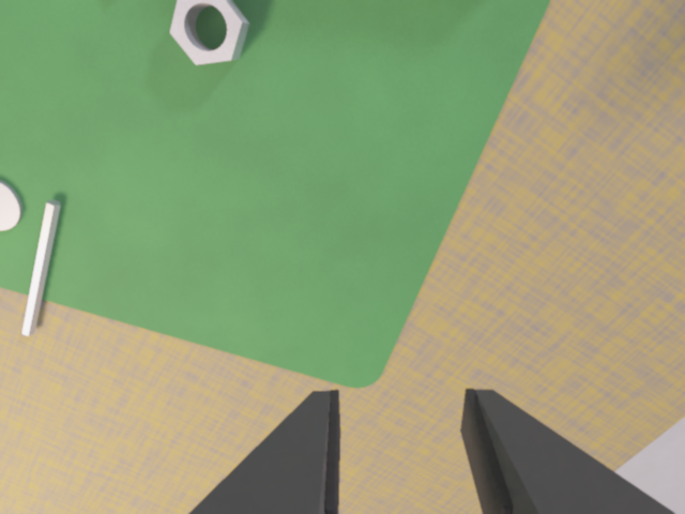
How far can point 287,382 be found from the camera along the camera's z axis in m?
0.205

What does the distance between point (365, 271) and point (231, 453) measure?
119 mm

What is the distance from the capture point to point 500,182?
16.3cm

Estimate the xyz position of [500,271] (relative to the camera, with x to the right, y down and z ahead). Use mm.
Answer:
(61, 6, 177)

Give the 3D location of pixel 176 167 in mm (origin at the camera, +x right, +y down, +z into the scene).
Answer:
(-60, -32, 165)

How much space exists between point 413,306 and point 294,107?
89 millimetres

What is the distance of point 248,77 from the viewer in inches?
5.97

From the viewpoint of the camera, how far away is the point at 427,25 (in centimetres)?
14.3

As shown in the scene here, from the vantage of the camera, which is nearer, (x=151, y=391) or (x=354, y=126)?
(x=354, y=126)

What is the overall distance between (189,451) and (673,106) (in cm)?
24.4

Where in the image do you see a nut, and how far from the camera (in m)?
(192, 39), 0.141 m

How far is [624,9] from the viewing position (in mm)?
139

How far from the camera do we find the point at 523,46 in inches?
5.67

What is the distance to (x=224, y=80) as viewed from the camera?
6.00 inches

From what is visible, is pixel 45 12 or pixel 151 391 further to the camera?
pixel 151 391

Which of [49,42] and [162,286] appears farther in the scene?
[162,286]

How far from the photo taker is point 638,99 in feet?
0.490

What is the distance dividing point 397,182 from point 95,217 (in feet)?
0.376
